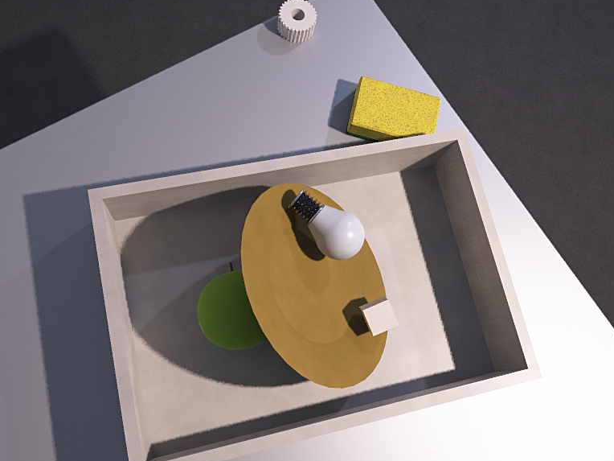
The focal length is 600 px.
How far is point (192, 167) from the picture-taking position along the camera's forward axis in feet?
2.15

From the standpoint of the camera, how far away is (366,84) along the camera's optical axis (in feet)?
2.22

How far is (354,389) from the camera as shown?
2.006ft

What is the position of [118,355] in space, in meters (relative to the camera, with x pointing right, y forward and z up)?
(-0.163, 0.520, -0.108)

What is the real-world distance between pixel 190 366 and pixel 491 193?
1.270ft

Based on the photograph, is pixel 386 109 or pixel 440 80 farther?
pixel 440 80

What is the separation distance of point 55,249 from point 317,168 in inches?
10.90

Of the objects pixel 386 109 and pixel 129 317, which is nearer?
pixel 129 317

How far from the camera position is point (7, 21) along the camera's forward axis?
63.73 inches

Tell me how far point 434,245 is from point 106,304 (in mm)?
349

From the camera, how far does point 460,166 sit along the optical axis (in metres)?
0.63

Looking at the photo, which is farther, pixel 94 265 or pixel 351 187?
pixel 351 187

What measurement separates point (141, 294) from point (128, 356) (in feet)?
0.28

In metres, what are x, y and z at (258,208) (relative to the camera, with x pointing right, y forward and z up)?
(-0.044, 0.543, 0.020)

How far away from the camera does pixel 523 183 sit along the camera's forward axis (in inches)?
67.23

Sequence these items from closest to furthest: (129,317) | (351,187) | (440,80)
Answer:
(129,317) → (351,187) → (440,80)

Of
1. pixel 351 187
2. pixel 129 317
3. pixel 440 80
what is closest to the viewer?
pixel 129 317

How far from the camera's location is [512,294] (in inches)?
23.08

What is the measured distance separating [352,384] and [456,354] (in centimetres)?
14.5

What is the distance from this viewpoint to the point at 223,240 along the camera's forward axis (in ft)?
2.08

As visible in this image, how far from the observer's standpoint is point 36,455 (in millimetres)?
558

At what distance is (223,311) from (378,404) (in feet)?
0.57

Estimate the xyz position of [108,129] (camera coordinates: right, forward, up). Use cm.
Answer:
(-21.5, 65.2, 10.9)
